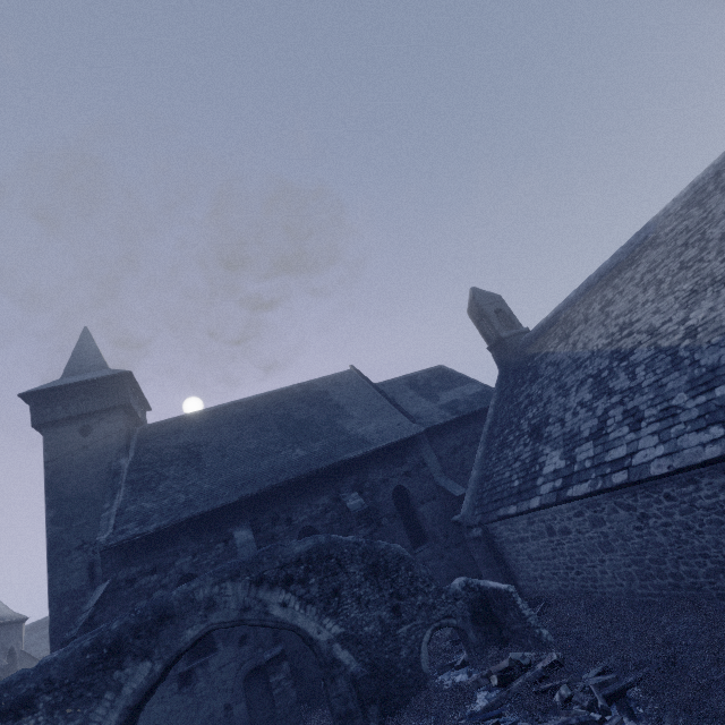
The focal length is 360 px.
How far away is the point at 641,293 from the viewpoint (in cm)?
1065

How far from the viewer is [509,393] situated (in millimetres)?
16297

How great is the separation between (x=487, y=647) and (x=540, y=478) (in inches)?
187

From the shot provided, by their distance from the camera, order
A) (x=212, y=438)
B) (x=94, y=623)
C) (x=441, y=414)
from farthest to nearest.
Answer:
1. (x=441, y=414)
2. (x=212, y=438)
3. (x=94, y=623)

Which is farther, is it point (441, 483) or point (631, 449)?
point (441, 483)

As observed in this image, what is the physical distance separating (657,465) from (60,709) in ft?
44.6

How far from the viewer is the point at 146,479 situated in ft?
50.0

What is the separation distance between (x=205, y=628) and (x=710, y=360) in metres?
12.8

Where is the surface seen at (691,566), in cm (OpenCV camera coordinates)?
(674, 419, 742)

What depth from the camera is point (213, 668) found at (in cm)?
1159

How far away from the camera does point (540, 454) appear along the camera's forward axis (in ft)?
38.3

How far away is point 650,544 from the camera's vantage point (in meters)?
8.06

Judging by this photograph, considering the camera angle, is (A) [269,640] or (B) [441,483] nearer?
(A) [269,640]

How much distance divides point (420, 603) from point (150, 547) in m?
9.59

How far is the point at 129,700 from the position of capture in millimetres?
7977

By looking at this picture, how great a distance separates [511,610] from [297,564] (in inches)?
218

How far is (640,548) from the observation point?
8.30 meters

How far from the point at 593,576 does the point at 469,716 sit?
4.69 m

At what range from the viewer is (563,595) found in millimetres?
10742

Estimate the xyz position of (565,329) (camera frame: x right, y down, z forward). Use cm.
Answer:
(791, -130, 1410)

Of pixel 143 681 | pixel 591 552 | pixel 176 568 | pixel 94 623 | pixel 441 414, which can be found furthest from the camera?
pixel 441 414

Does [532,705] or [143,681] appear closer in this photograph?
[532,705]

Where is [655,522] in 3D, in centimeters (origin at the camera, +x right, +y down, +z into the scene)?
(636, 348, 787)
